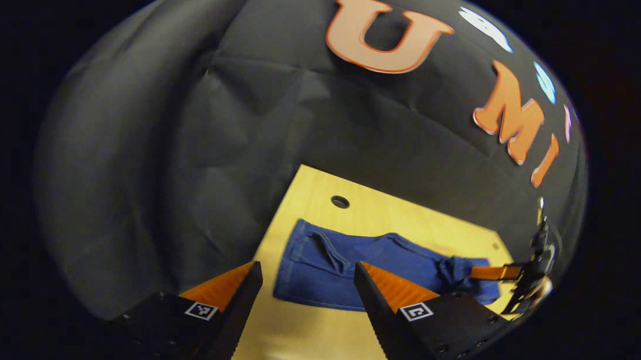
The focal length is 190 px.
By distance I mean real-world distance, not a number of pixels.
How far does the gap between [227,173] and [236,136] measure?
14.6 cm

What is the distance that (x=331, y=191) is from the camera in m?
0.534

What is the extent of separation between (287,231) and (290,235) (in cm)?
1.5

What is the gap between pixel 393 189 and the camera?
0.623m

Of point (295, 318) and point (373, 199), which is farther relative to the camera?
point (373, 199)

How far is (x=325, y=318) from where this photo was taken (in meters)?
0.206

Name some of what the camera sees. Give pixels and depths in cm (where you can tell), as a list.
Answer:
- jeans (344, 260): 31.3 cm
- bench (309, 345)

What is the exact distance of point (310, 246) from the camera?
325 mm

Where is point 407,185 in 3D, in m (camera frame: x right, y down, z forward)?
(0.307, 0.021, 0.603)

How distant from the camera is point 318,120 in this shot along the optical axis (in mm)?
513

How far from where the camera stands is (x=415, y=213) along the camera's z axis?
0.582 metres

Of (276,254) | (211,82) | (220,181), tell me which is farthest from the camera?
(220,181)

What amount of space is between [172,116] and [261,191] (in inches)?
15.80

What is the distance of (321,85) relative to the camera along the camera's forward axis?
0.450m

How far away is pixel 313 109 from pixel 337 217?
0.340 meters

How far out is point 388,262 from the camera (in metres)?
0.365

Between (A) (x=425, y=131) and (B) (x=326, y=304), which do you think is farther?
(A) (x=425, y=131)

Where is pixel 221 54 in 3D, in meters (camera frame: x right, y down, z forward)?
(-0.273, -0.415, 0.361)
